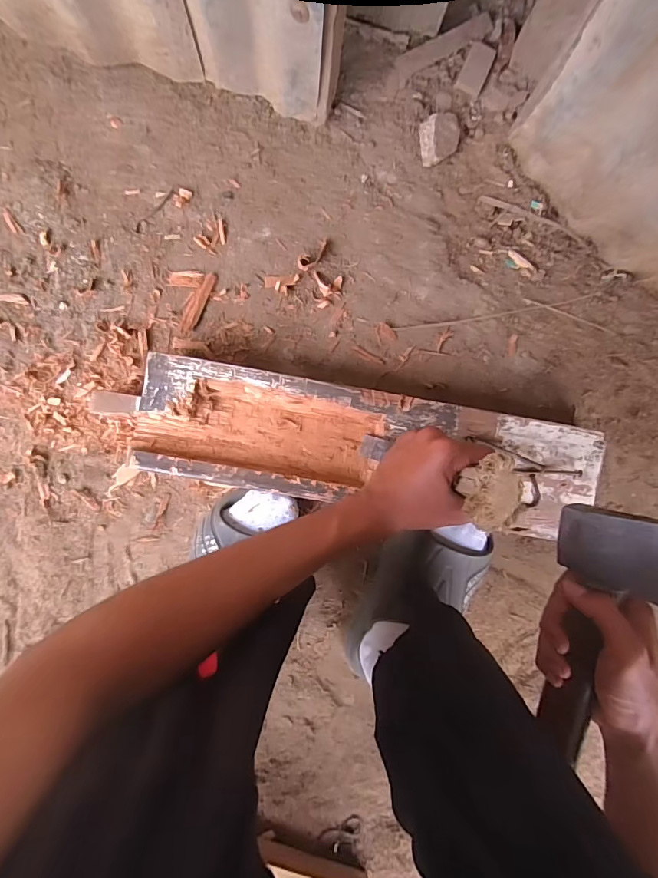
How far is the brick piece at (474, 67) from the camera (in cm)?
52.9
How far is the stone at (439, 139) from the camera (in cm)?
52.8
